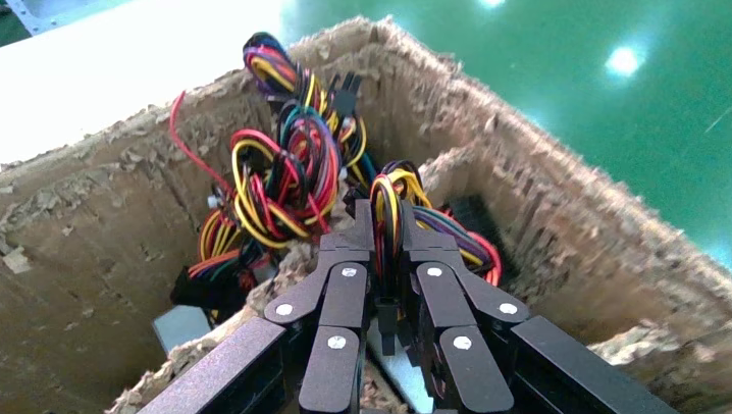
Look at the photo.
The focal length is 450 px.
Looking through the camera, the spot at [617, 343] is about 0.169 m away.
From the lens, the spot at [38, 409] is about 0.277 m away.
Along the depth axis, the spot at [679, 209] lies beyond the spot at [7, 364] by 1.119 m.
